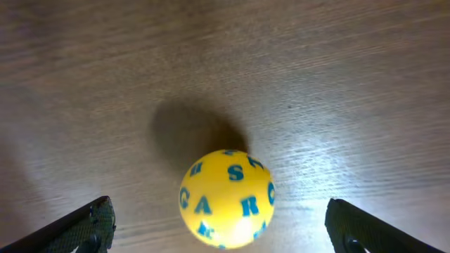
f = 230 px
Operator: Robot, how far forward along the gripper's pointing direction is the ball from your fingertips? (Unit: centimeters) A rough figure will do.
Robot: 3 cm
Operator: is it lined up with the ball within 3 cm or not
Robot: yes
